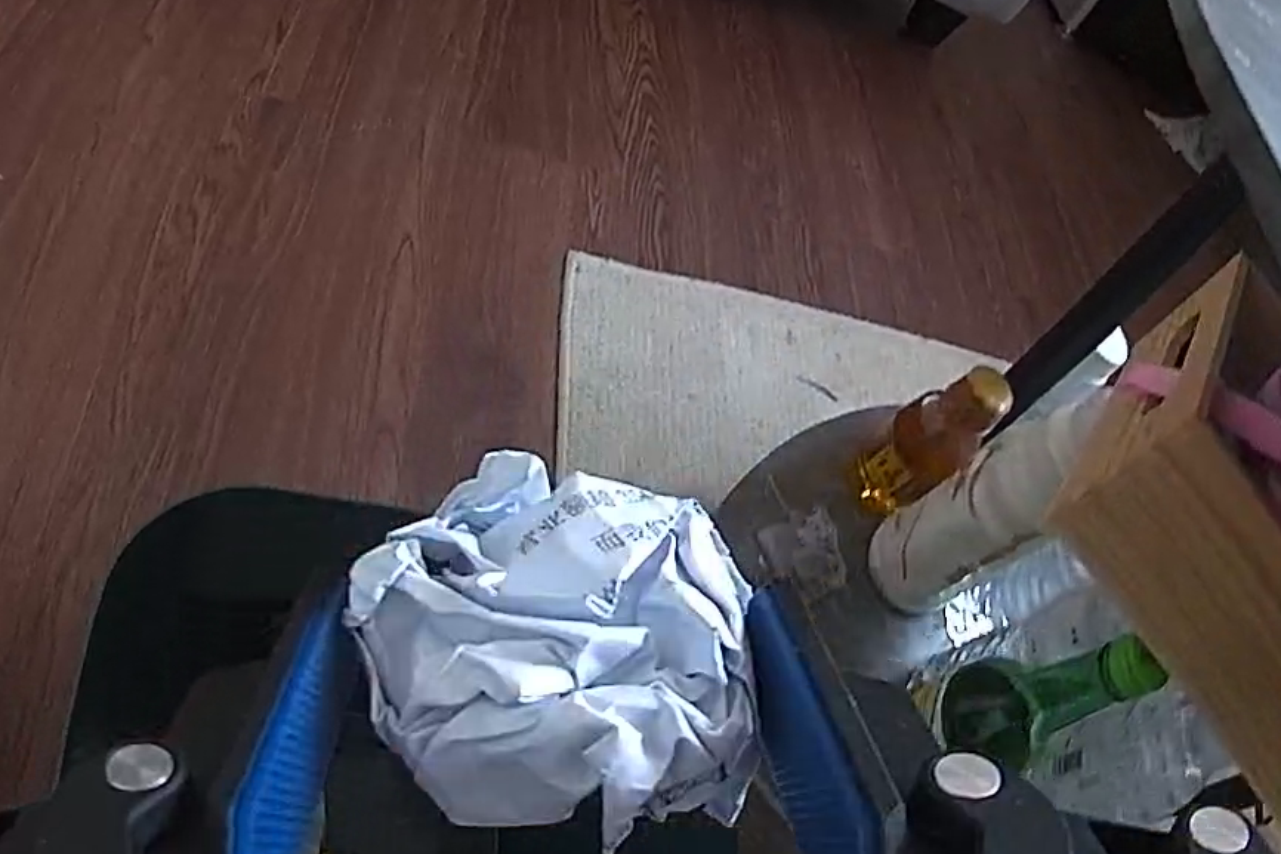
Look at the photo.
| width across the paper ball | 5.1 cm |
